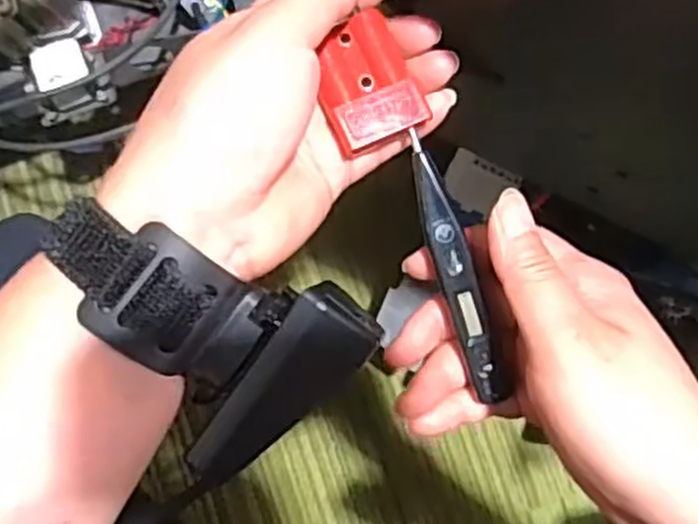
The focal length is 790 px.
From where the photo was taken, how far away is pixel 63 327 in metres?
0.22

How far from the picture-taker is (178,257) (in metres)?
0.23

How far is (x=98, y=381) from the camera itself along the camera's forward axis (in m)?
0.23

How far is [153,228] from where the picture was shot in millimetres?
226

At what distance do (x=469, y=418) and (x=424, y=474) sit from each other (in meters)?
0.50

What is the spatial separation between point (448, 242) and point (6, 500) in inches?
6.37

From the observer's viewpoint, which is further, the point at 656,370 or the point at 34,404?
the point at 656,370

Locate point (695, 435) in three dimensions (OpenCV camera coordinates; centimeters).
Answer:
(10.9, 5.5, 24.4)

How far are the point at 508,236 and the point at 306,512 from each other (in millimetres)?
575

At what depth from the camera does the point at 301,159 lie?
0.28m

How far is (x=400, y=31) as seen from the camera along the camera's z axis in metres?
0.29

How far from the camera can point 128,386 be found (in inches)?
9.36

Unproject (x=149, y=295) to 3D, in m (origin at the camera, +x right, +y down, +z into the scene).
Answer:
(-0.055, 0.009, 0.225)

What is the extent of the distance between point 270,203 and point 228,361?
51 millimetres

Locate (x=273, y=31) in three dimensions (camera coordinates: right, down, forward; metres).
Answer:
(-0.023, -0.070, 0.238)

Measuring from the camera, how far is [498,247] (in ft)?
0.89

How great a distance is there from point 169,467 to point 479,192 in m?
0.43

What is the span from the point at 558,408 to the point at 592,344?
0.02 m

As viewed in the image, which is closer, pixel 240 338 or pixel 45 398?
pixel 45 398

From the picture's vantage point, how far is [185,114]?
0.752ft

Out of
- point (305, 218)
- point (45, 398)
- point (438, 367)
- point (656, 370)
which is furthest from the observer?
point (438, 367)

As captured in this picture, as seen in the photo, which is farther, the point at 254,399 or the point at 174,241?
the point at 254,399

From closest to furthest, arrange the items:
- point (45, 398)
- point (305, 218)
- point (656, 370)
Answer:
point (45, 398), point (656, 370), point (305, 218)
